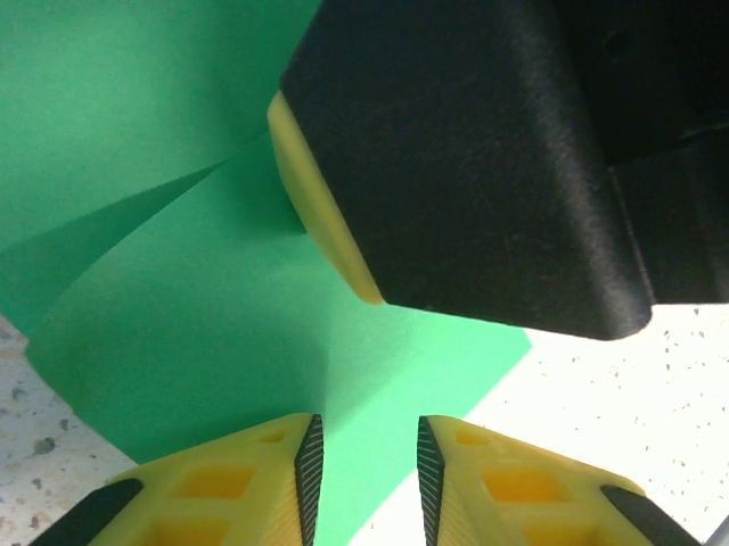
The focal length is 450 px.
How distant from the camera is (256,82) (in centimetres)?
9.9

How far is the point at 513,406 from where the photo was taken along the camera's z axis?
5.42 inches

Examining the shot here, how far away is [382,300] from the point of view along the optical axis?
70 mm

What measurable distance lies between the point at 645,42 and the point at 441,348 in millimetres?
93

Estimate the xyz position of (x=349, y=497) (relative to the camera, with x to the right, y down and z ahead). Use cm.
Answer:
(-0.4, 6.0, 11.8)

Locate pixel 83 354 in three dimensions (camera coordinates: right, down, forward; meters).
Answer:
(-0.058, 0.017, 0.090)

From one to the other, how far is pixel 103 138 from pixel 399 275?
2.67 inches

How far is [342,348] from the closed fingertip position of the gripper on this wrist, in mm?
26

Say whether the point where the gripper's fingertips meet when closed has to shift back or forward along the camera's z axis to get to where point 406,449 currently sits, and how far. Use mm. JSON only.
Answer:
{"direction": "forward", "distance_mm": 31}

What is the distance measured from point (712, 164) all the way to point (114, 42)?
102 mm

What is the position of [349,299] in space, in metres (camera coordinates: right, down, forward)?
(-0.004, 0.007, 0.112)

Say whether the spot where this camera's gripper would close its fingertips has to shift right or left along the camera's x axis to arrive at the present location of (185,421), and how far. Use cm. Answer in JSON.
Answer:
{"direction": "left", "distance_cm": 4.2}

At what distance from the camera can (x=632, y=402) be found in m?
0.160

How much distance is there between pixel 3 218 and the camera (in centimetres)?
8.3

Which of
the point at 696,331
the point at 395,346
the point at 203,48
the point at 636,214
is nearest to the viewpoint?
the point at 636,214

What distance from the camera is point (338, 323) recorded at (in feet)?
0.367

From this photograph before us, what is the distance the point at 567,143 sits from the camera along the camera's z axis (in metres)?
0.046

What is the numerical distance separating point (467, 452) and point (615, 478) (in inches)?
0.83

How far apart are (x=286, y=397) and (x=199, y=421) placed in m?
0.020

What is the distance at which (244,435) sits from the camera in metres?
0.077

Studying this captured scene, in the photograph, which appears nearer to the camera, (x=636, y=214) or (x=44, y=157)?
(x=636, y=214)

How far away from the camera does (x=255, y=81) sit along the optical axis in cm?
9.9

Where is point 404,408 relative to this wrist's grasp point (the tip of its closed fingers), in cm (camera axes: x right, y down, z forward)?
(1.0, 0.3, 2.9)

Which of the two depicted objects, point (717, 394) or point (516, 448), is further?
point (717, 394)

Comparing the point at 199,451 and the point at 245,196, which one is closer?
the point at 199,451

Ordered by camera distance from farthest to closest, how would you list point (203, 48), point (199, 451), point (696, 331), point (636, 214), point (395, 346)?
1. point (696, 331)
2. point (395, 346)
3. point (203, 48)
4. point (199, 451)
5. point (636, 214)

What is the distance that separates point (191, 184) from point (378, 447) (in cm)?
8.2
